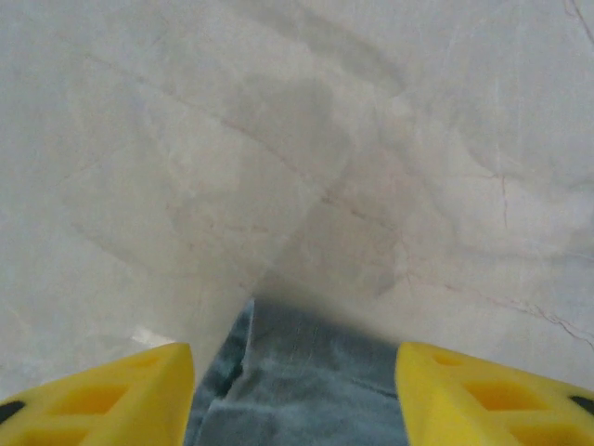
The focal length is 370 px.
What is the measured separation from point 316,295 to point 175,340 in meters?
0.049

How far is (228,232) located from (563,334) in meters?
0.119

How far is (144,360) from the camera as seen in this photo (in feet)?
0.260

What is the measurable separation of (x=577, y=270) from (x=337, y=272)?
0.261 ft

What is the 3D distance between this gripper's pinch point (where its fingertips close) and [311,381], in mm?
38

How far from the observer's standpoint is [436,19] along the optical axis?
0.097 metres

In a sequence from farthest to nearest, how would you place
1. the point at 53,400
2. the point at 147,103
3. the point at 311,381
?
the point at 311,381
the point at 147,103
the point at 53,400

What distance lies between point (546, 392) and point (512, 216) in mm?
63

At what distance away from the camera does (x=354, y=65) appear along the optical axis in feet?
0.327

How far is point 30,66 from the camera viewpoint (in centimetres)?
9.7

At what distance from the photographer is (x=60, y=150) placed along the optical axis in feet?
0.338

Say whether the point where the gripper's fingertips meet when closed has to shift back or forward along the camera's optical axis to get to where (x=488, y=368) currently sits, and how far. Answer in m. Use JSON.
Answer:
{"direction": "back", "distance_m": 0.019}

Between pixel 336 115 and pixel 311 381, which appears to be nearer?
pixel 336 115

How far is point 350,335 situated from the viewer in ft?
0.400

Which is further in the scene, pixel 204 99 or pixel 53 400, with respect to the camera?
pixel 204 99

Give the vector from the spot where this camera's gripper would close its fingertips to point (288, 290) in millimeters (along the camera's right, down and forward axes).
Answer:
(-2, -14, 24)

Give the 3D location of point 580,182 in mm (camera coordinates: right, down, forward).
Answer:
(89, -13, 111)

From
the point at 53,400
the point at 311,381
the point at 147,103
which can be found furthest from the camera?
the point at 311,381

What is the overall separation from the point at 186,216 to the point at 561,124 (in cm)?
11.4

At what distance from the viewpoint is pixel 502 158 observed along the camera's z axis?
0.108m

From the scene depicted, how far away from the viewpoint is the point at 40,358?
120 mm

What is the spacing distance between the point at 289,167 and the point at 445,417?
0.072 metres

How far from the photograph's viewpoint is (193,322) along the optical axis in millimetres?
119

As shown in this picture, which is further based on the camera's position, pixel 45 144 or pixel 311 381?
pixel 311 381

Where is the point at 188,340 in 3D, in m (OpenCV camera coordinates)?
(-0.034, 0.038, 0.120)

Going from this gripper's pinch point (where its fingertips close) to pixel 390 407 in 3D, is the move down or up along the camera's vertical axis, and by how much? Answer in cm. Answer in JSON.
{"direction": "down", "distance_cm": 3.0}

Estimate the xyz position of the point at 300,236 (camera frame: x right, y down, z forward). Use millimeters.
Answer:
(3, 4, 112)
